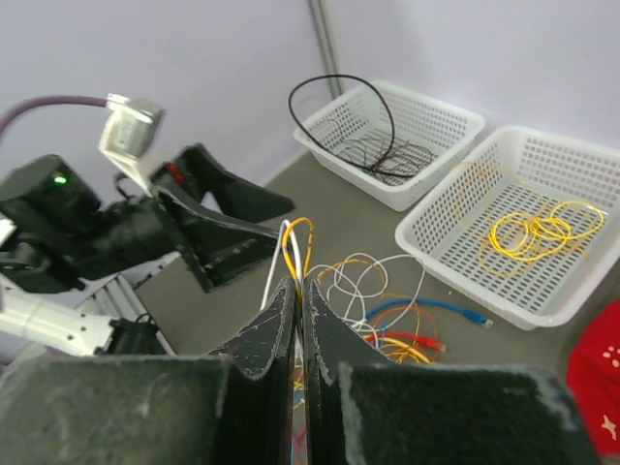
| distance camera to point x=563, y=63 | 59.2 cm |
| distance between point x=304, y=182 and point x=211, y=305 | 35.9 cm |
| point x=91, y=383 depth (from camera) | 3.3 cm |
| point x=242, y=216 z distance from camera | 40.8 cm |
